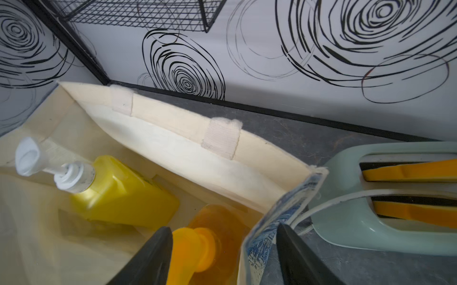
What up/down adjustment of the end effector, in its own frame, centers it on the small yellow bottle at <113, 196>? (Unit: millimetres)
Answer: It's 72 mm down.
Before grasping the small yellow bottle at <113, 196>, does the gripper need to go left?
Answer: Yes.
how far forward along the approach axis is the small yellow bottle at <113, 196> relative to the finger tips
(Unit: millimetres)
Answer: It's 101 mm.
